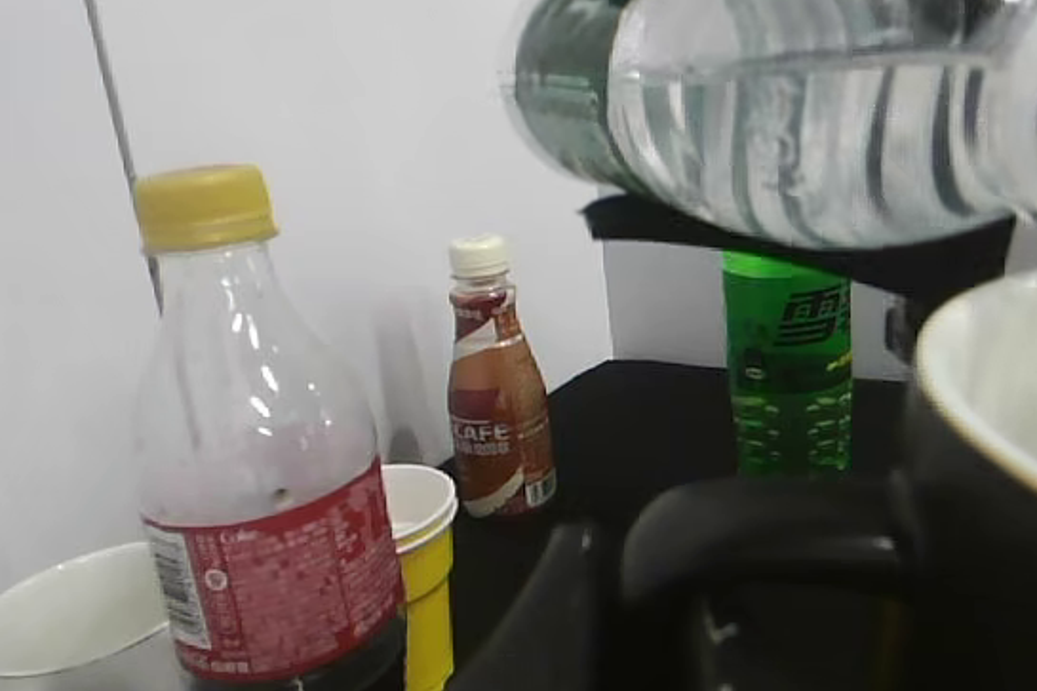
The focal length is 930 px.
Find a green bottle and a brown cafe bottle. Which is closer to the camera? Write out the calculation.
Green bottle: pixel (784, 360), depth ≈ 45.6 cm
Brown cafe bottle: pixel (499, 389), depth ≈ 51.1 cm
Compare the depths: 45.6 < 51.1
Closer: green bottle
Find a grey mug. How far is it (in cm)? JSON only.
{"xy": [77, 686], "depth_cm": 30.1}
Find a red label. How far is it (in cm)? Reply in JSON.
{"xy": [295, 589], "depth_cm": 23.6}
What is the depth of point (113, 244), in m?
0.426
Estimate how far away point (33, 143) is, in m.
0.393
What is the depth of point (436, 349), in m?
0.621
